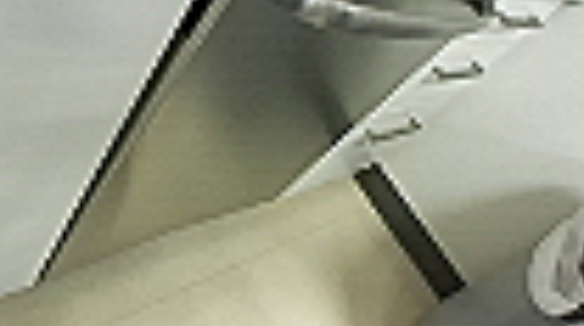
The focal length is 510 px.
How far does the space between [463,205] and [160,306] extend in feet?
3.098

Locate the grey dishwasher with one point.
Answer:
(283,81)

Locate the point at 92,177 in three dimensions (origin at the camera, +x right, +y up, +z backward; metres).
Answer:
(-0.268, -0.019, -0.684)

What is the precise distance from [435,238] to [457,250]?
2.98 inches

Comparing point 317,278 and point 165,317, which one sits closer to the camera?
point 165,317

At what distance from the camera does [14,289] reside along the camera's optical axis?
853mm

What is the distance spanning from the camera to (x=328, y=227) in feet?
5.101

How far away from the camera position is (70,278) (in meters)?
1.005

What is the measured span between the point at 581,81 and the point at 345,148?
2.025 feet

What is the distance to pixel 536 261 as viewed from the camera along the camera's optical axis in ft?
3.464

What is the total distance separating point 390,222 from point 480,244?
11.46 inches

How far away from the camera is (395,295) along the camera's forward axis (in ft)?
5.092

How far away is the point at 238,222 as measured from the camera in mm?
1354

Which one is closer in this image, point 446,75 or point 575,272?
point 575,272

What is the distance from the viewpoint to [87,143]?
1.941 feet

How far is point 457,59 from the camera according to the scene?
113.5cm

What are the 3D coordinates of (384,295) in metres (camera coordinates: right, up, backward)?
(0.276, -0.395, -1.521)

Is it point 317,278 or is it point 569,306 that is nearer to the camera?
point 569,306
